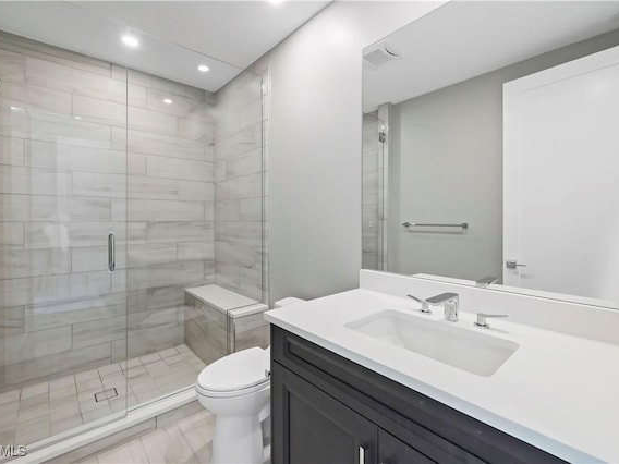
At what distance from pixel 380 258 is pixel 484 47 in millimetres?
945

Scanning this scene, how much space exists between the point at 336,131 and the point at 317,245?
2.21 ft

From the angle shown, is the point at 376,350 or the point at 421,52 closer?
the point at 376,350

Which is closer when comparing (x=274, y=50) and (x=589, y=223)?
(x=589, y=223)

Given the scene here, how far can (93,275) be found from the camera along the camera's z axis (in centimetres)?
213

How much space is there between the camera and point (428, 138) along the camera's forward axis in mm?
1317

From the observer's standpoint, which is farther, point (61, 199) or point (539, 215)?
point (61, 199)

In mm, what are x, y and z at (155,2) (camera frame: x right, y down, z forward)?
(-897, -1332, 1711)

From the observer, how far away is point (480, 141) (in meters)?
1.17

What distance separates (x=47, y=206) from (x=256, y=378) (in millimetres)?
1822

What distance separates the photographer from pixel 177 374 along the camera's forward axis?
7.17 feet

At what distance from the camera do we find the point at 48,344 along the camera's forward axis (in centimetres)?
201

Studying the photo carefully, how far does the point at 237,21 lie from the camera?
1.85 m

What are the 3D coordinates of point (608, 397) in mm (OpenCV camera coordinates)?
(589, 326, 611)

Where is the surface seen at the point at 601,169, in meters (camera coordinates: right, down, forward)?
(0.85, -0.18, 0.91)

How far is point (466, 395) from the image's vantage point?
0.60m

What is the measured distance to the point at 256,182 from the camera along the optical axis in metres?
2.34

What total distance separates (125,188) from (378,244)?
197 centimetres

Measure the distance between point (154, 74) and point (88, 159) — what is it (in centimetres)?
84

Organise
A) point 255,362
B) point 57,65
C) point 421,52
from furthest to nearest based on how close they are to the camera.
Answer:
point 57,65 > point 255,362 > point 421,52

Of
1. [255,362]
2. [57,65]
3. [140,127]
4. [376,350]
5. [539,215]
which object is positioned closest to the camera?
[376,350]

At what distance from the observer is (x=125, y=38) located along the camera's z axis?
6.56 feet

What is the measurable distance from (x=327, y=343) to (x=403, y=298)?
609 mm
